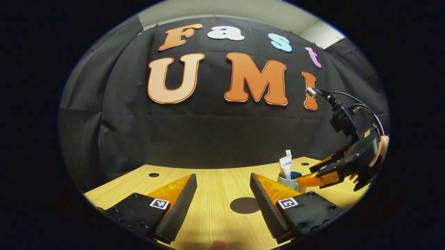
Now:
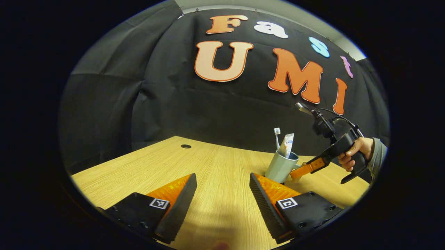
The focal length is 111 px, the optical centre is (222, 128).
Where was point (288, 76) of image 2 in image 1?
[246, 82]
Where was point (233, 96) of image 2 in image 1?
[189, 116]
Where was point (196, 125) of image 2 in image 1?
[160, 152]
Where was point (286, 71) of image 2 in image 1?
[244, 76]
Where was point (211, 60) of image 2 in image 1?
[162, 81]
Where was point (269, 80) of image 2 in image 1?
[225, 91]
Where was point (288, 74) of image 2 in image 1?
[245, 80]
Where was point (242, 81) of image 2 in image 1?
[197, 98]
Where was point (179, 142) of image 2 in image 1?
[148, 171]
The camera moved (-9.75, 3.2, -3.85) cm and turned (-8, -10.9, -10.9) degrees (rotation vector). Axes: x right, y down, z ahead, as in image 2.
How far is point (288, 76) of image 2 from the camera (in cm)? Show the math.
Same point in image 1: (246, 82)
Lens distortion: too large to triangulate
Estimated depth ≈ 48.7 cm
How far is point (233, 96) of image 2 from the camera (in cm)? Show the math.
Same point in image 1: (189, 116)
Lens distortion: too large to triangulate
Estimated depth ≈ 57.1 cm
